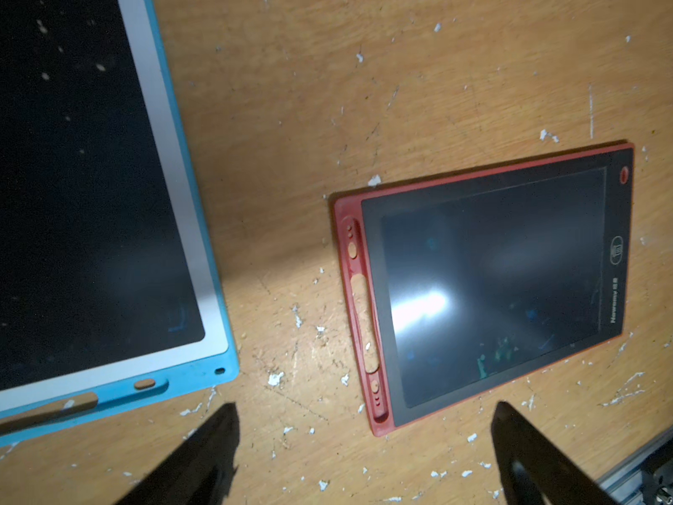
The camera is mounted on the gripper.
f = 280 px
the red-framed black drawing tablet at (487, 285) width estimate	146 mm
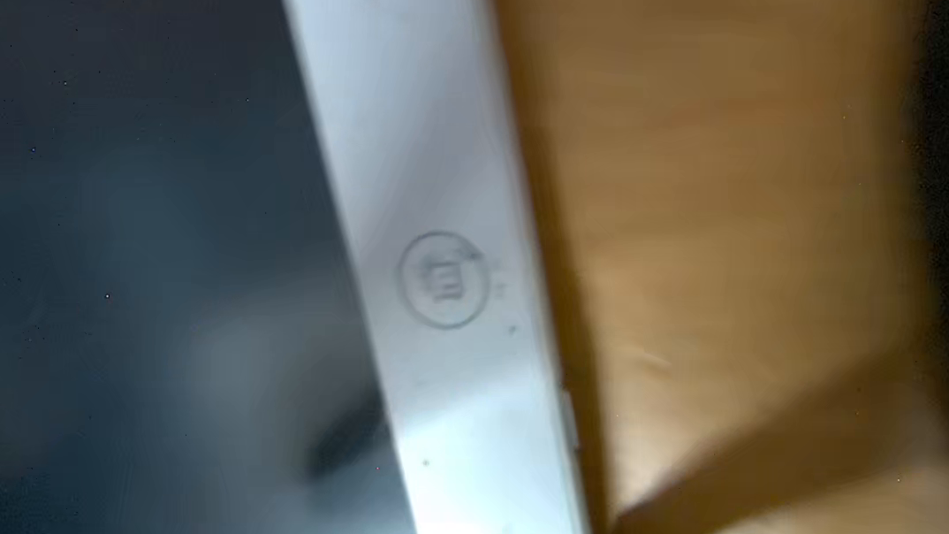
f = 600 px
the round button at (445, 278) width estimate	14 mm
